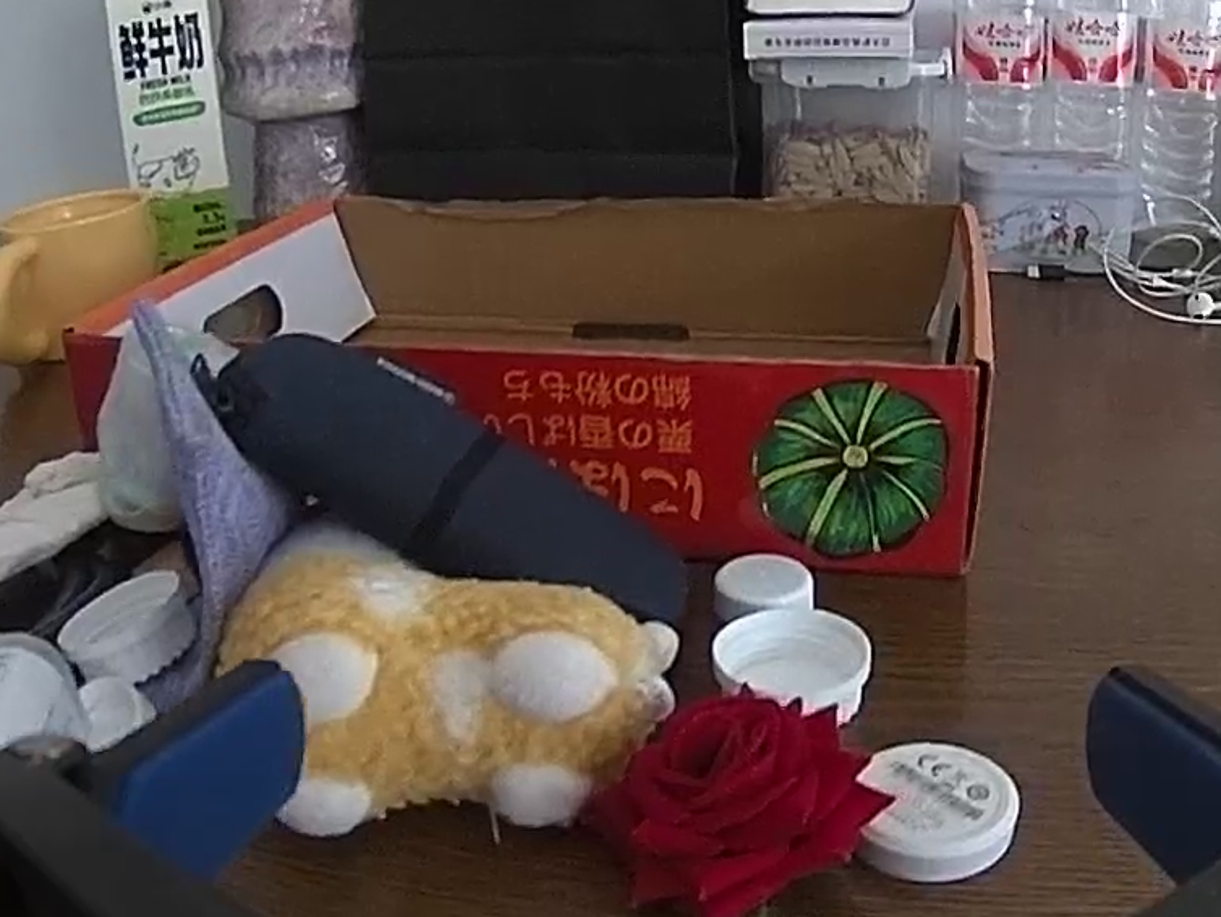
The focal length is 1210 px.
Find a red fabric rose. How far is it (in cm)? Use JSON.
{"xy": [745, 794], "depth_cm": 23.5}
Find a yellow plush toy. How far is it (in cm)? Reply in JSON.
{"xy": [502, 692], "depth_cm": 24.9}
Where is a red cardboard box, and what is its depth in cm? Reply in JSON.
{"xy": [745, 370], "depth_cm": 35.6}
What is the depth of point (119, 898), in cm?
6.4
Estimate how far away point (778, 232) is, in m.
0.571
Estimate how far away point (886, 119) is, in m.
0.716
